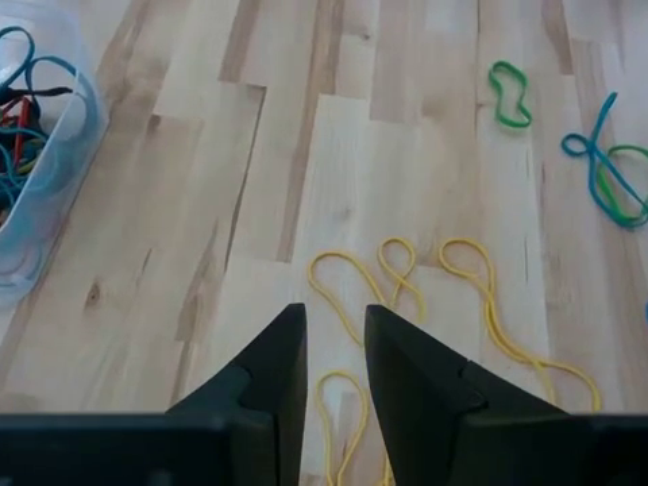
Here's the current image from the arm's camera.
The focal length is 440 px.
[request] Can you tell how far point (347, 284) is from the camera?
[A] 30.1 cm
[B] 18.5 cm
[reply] [A]
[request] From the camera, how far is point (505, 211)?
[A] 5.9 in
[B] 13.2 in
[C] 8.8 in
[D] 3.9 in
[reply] [B]
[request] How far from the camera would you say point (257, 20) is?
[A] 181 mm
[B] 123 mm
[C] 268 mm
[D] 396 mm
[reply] [D]
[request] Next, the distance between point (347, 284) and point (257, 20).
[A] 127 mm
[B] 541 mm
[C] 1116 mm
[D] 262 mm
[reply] [D]
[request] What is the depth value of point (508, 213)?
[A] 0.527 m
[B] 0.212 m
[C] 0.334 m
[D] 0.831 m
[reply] [C]
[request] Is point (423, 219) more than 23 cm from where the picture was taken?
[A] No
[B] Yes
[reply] [B]
